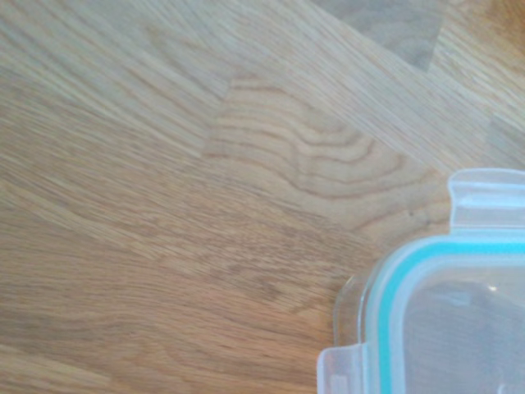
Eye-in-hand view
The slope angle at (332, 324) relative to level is 0°.
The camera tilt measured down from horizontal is 68°.
